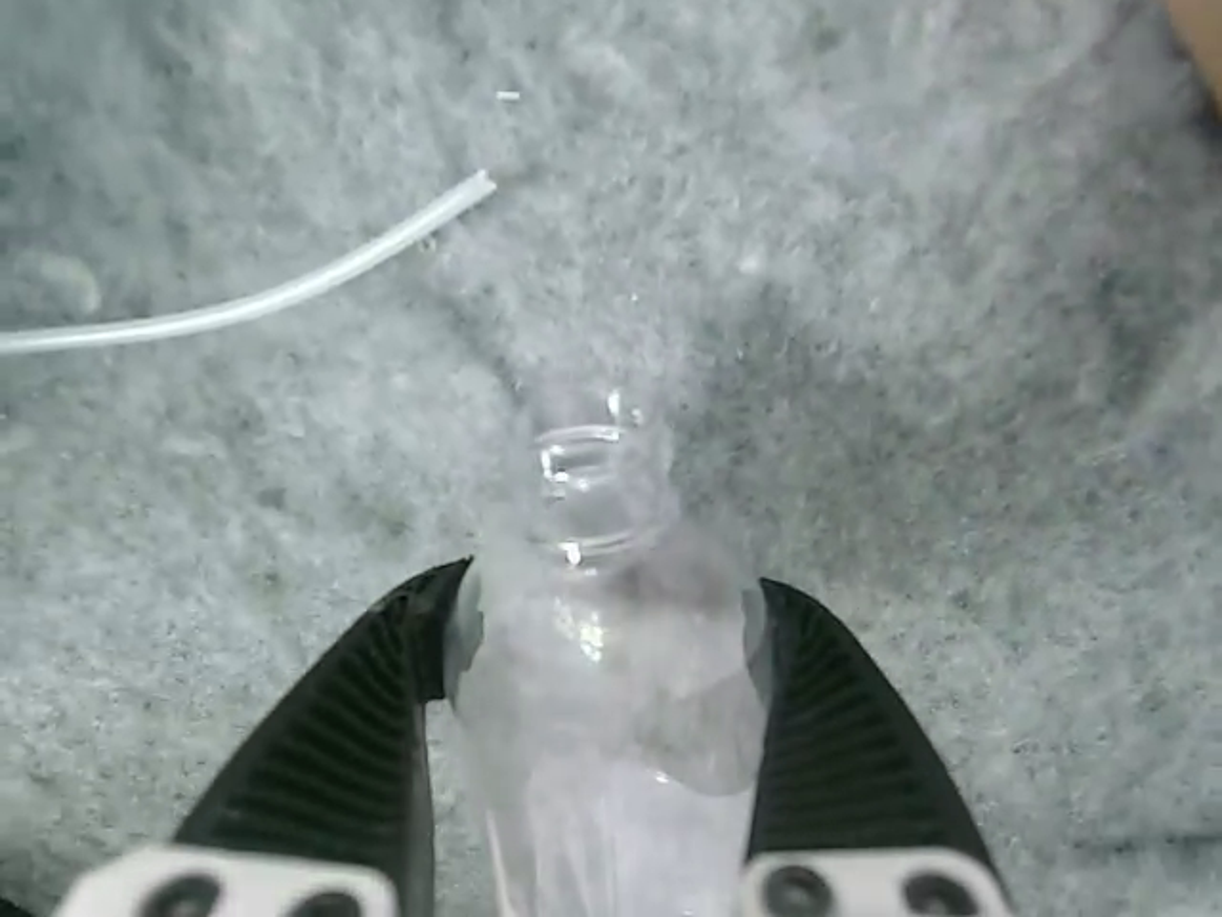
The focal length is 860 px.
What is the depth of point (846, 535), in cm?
14.9
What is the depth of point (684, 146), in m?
0.121
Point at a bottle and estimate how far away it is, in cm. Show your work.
Pixel: (608, 654)
Endpoints: (447, 652), (768, 652)
Size in the image = 768 - 447 = 321 px
Physical size ≈ 4.4 cm
Depth = focal length · physical size / size in the image = 860 · 4.4 / 321 = 11.8 cm
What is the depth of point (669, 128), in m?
0.120
